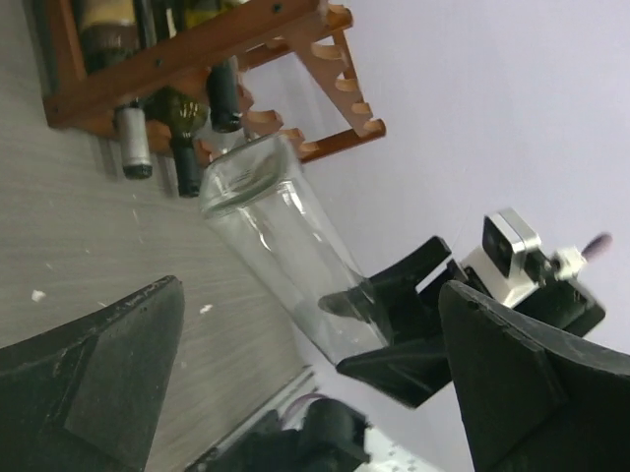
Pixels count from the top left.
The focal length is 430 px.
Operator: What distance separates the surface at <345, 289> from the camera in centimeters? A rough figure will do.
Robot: 27 cm
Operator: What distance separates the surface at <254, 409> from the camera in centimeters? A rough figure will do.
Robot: 58 cm
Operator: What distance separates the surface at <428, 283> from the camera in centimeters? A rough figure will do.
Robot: 38 cm
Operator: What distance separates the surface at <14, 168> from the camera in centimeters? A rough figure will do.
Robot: 34 cm
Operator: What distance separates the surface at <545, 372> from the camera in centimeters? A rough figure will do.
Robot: 8 cm
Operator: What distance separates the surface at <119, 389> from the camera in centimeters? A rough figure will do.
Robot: 10 cm
